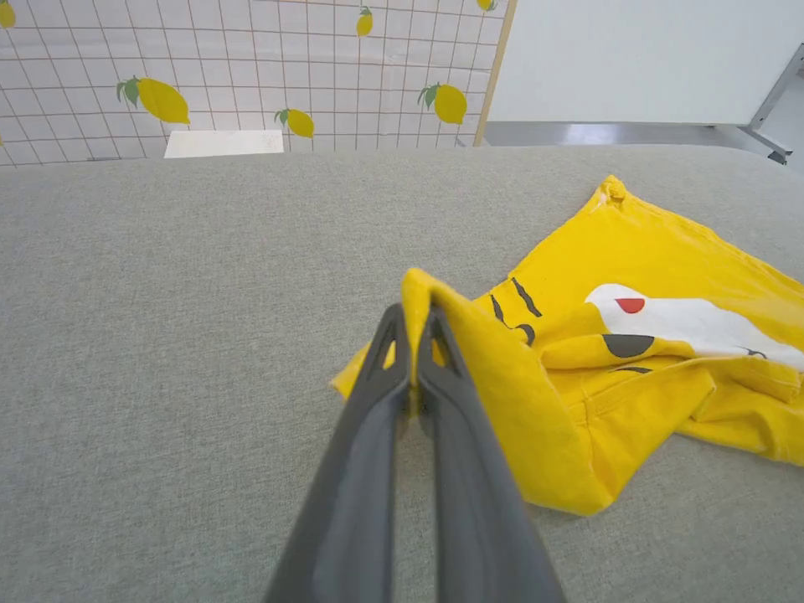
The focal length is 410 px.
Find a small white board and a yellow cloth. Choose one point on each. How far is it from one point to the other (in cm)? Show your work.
Small white board: pixel (193, 143), depth ≈ 81.1 cm
Yellow cloth: pixel (688, 344), depth ≈ 24.2 cm
Difference in the image plane ≈ 67.0 cm
Depth difference = 81.1 − 24.2 = 56.9 cm
Straight-line distance = √(difference in the image plane² + depth difference²) = √(67.0² + 56.9²) = 87.9 cm
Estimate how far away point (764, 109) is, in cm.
141.0
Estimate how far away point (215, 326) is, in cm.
25.1
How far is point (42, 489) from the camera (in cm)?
18.5
